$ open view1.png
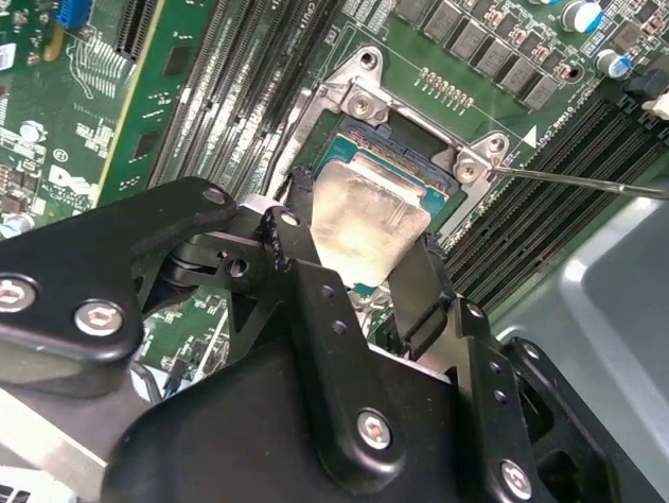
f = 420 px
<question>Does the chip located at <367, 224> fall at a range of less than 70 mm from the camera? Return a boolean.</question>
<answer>false</answer>
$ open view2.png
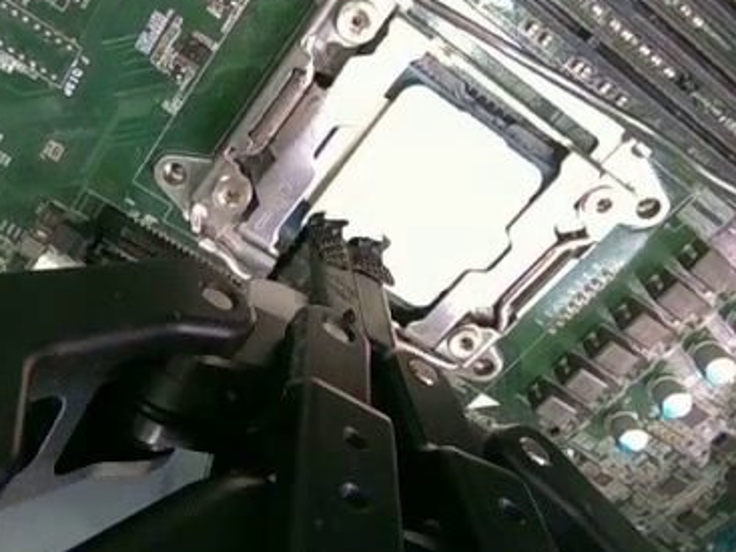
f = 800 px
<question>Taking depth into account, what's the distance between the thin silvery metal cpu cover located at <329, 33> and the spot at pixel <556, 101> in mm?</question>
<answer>51 mm</answer>
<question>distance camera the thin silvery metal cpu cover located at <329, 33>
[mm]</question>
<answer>162 mm</answer>
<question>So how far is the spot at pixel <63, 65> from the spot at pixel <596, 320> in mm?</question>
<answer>141 mm</answer>
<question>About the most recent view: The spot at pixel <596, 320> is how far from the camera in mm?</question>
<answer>208 mm</answer>
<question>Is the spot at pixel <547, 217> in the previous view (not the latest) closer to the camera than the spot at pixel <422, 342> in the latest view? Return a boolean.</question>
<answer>true</answer>
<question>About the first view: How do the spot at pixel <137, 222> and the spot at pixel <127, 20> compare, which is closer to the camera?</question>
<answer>the spot at pixel <137, 222></answer>
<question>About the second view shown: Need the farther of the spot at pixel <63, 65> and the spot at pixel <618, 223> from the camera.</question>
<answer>the spot at pixel <618, 223></answer>
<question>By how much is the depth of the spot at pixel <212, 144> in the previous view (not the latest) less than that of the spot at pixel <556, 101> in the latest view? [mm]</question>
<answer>25 mm</answer>
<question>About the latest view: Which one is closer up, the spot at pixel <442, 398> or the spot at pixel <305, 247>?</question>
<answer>the spot at pixel <442, 398></answer>
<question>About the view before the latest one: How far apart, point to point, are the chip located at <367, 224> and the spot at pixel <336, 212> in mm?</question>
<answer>11 mm</answer>
